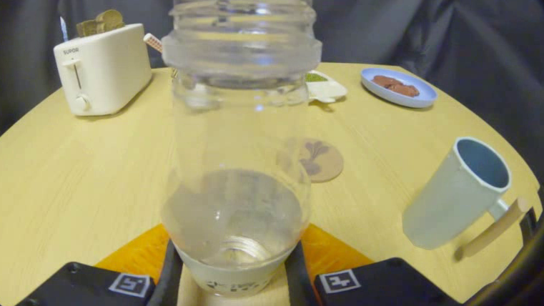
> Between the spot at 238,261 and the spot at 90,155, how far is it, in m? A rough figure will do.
0.28m
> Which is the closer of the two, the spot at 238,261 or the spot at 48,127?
the spot at 238,261
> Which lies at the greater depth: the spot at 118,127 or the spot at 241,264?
the spot at 118,127
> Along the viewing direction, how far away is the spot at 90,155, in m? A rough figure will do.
0.24m
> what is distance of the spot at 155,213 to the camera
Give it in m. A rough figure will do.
0.19m
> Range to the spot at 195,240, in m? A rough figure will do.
0.08m
